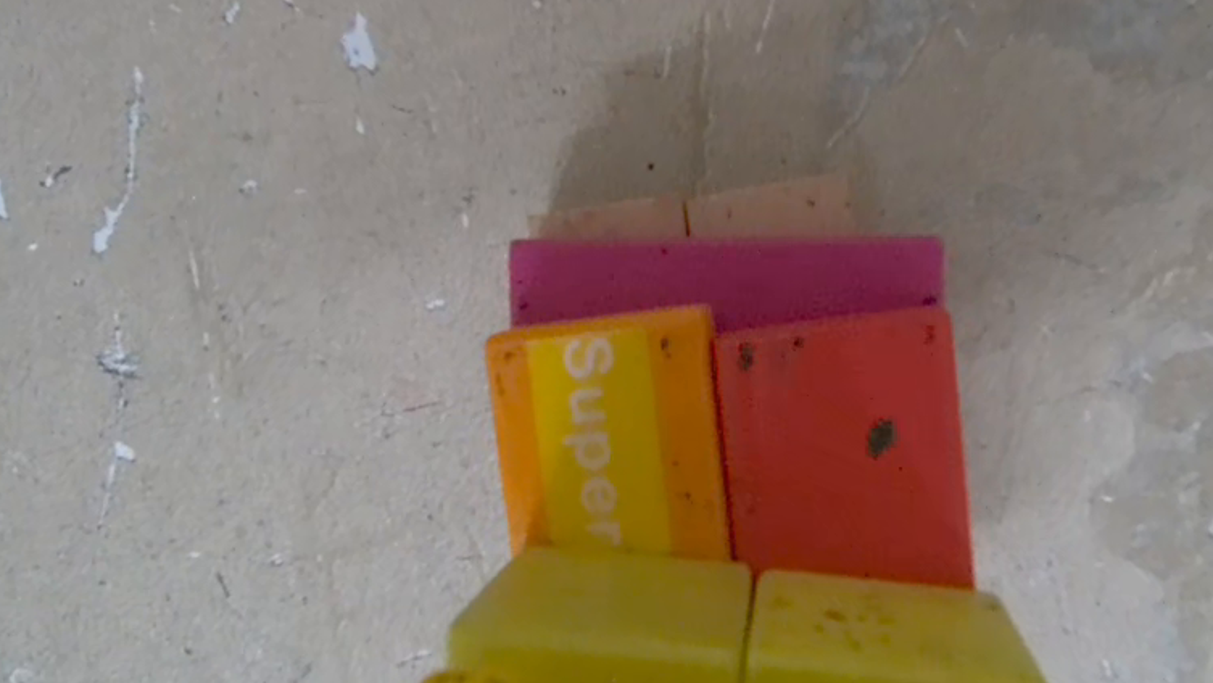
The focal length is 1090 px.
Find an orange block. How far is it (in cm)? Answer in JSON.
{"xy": [608, 416], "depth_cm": 13.6}
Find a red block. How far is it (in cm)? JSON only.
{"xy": [844, 450], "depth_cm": 13.3}
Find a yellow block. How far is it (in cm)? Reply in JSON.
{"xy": [888, 670], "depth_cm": 10.7}
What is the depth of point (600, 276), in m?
0.149
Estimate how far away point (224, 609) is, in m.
0.192
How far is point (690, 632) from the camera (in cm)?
11.3
